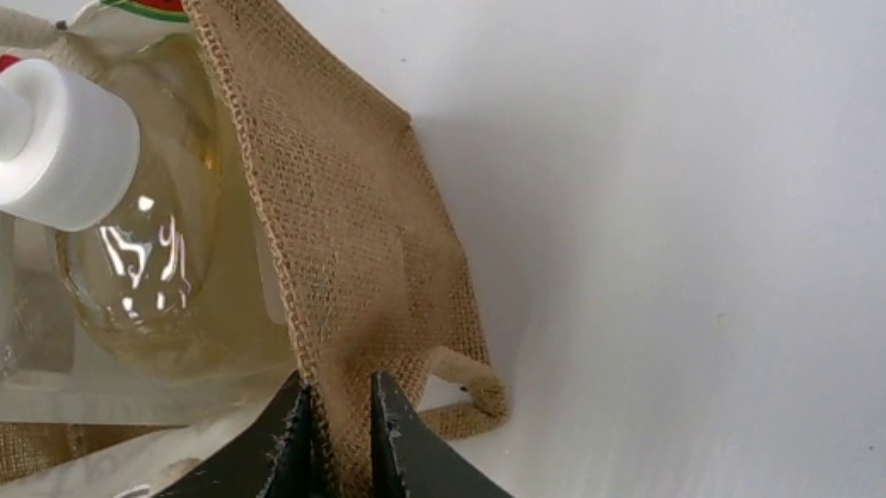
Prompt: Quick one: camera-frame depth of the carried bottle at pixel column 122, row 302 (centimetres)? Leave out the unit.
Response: 14.6

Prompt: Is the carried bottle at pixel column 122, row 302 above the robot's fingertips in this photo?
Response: Yep

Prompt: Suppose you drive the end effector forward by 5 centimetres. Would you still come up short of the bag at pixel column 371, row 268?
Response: Nope

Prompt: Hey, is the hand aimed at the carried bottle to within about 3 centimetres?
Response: Nope

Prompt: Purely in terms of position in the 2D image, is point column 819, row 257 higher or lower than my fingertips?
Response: Higher

